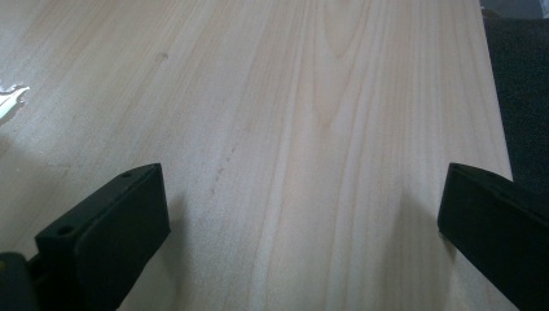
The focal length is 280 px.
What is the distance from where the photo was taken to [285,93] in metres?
0.122

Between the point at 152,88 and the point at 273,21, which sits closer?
the point at 152,88

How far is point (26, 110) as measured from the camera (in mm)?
118

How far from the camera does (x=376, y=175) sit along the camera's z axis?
0.341ft

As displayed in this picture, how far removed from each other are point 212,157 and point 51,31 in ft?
0.372

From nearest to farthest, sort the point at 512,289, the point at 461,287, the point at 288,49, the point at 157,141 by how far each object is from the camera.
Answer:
the point at 512,289, the point at 461,287, the point at 157,141, the point at 288,49

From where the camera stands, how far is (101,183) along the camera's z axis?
10.2cm

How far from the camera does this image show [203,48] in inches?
5.29

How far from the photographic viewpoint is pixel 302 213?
0.097m

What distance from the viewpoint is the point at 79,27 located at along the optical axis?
141 millimetres

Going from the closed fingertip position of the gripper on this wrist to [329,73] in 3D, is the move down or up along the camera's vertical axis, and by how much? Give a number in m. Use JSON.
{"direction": "up", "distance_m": 0.044}

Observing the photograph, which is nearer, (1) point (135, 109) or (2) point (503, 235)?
(2) point (503, 235)

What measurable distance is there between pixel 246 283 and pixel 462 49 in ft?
0.469

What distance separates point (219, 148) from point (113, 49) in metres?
0.078

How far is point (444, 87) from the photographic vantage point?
12.3 centimetres

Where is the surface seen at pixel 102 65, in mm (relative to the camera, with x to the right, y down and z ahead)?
(-79, -42, 129)

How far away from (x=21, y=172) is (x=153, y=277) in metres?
0.067

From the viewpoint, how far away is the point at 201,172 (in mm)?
104

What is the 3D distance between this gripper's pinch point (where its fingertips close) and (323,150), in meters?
0.012

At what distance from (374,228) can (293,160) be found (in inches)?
1.47

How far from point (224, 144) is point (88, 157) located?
52mm

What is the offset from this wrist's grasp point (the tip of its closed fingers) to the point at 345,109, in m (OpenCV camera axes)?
(0.019, -0.026, 0.005)

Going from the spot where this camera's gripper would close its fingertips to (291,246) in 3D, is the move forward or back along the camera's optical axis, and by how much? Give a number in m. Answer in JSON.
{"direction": "back", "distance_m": 0.020}

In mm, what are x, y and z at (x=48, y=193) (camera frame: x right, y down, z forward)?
(-81, 14, 100)

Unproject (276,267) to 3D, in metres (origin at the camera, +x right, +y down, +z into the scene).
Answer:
(0.001, 0.036, 0.089)

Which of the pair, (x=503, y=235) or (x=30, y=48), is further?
(x=30, y=48)

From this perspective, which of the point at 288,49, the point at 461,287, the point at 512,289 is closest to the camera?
the point at 512,289
